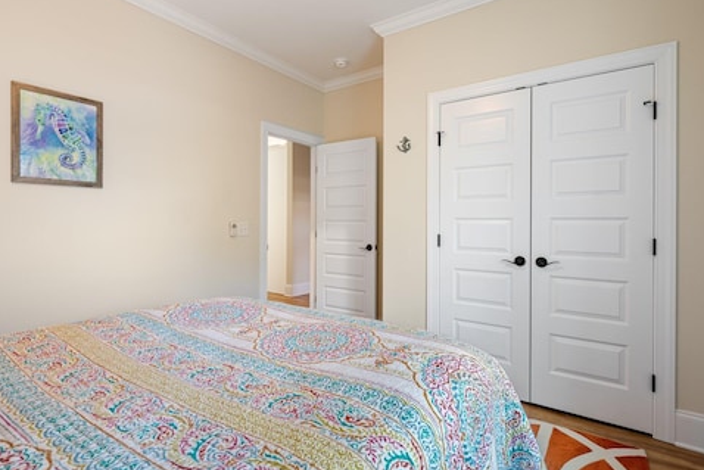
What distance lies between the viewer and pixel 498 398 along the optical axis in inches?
49.9

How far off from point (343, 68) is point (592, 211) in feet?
8.65

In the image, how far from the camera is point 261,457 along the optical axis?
0.73m

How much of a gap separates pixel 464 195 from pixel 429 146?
0.47 meters

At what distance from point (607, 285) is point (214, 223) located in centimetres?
284

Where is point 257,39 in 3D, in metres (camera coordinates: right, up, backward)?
(-0.83, 1.70, -3.15)

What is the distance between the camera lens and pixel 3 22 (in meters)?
1.92

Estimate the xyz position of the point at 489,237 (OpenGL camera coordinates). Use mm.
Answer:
(968, -20, -2634)

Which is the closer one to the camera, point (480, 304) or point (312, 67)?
point (480, 304)

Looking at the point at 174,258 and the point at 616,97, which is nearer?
the point at 616,97

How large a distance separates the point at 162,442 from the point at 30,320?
1908 millimetres

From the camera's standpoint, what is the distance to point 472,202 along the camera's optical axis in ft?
8.83

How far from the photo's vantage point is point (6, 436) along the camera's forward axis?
794 millimetres

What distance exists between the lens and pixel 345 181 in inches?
155

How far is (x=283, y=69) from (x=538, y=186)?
2.62 metres

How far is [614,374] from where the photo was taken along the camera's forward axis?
225 cm

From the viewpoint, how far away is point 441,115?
280 centimetres

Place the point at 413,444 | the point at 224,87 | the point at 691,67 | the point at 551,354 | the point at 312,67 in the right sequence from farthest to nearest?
the point at 312,67, the point at 224,87, the point at 551,354, the point at 691,67, the point at 413,444

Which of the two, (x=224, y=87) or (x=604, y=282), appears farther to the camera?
(x=224, y=87)

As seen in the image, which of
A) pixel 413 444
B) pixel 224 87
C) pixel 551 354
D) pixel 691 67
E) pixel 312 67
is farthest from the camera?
pixel 312 67

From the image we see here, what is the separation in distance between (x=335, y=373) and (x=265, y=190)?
105 inches

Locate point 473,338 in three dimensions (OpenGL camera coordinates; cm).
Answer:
(88, -75, -272)

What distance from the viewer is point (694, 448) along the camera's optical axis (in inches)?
80.3
